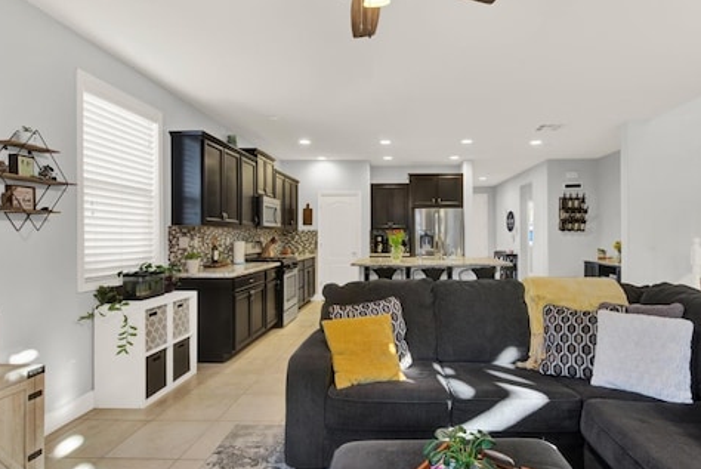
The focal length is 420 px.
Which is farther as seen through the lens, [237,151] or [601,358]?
[237,151]

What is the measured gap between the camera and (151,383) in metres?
3.41

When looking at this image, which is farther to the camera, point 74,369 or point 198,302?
point 198,302

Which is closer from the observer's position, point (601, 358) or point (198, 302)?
point (601, 358)

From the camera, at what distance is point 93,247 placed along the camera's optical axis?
11.5 feet

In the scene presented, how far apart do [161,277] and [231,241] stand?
86.4 inches

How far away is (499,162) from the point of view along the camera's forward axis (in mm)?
7900

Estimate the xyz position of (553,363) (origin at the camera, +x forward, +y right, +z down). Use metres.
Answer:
(2.33, 1.18, 0.74)

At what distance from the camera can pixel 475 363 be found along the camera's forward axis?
2.62 metres

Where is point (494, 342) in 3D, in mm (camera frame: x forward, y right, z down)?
(2629, 930, 693)

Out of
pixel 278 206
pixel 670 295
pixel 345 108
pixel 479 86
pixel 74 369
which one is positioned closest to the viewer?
pixel 670 295

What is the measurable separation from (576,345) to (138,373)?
3051 mm

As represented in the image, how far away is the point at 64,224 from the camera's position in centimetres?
315

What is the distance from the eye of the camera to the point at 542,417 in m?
2.01

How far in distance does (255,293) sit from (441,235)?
13.9 feet

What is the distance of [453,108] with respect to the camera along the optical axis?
470 centimetres

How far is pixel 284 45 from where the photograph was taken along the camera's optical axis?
10.7ft

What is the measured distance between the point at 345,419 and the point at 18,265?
2176mm

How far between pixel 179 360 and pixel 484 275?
3690mm

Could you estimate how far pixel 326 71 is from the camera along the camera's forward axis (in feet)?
12.4

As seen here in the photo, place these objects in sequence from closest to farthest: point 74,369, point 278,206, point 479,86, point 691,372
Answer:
point 691,372 → point 74,369 → point 479,86 → point 278,206

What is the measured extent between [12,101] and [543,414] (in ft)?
11.4

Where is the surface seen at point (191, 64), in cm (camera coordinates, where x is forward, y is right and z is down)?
(369, -129, -140)
